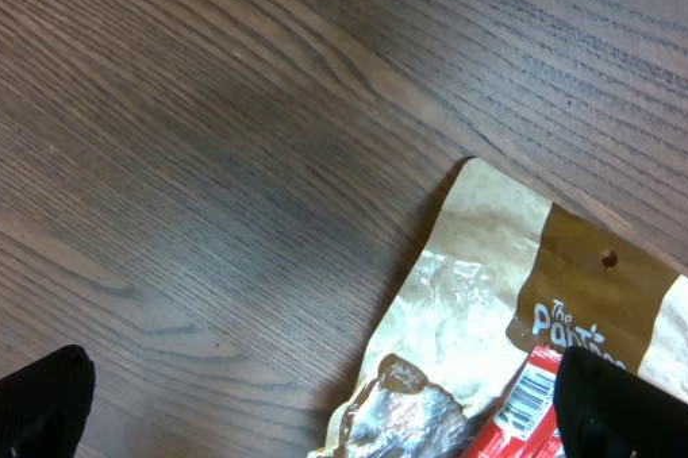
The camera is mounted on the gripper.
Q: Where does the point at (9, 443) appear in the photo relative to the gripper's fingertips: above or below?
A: below
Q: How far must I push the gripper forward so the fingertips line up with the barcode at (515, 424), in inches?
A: 2.3
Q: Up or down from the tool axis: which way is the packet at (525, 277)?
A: down
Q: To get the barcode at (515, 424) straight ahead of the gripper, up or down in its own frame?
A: down
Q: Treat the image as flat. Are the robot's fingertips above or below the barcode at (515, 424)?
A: above
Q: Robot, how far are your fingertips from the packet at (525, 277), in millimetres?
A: 127
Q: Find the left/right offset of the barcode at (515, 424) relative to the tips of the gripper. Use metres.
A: right by 0.085
